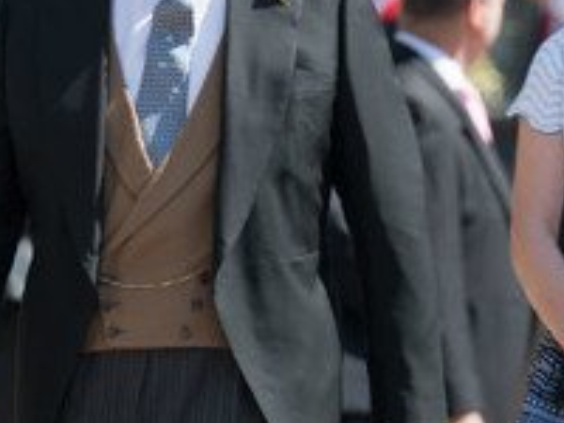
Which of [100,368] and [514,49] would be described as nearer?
[100,368]

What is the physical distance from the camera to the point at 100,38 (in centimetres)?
1450

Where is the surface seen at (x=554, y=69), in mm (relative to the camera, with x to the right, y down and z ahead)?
(535, -280, 16060)

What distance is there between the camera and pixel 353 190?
48.1ft

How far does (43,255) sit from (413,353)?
0.74m

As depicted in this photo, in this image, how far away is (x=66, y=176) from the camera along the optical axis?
47.0 feet

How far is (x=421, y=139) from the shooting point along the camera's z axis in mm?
19264

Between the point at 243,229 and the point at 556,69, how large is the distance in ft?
6.25

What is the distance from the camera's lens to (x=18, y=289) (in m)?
18.3

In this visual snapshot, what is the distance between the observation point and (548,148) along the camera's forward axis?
52.6 ft

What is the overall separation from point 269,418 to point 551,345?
1737mm

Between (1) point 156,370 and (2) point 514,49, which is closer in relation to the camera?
(1) point 156,370

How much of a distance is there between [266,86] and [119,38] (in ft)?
1.03

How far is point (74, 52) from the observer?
1450 centimetres

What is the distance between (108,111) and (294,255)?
42 centimetres

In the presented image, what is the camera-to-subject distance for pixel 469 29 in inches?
824

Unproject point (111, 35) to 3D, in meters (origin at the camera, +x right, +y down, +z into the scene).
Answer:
(-0.30, -0.31, 14.55)

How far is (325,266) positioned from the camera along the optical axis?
15.0 metres

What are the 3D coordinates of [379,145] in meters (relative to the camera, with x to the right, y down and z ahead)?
(0.17, -0.12, 14.65)

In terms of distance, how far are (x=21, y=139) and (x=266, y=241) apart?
1.72ft

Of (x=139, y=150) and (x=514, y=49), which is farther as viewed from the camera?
(x=514, y=49)
